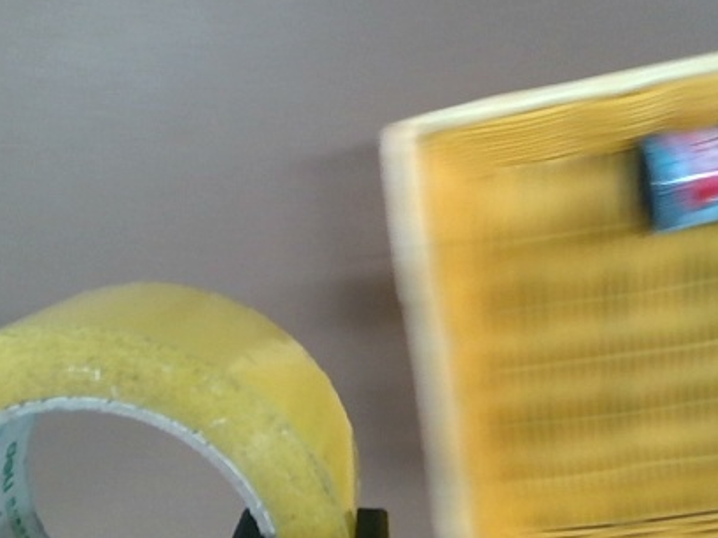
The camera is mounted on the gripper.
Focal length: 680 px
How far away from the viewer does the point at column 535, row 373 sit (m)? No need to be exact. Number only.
0.37
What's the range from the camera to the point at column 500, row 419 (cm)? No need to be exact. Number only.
38
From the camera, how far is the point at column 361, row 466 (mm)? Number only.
387
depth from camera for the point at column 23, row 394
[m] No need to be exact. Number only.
0.12
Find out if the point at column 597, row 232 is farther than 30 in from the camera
No
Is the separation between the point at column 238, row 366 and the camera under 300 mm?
Yes
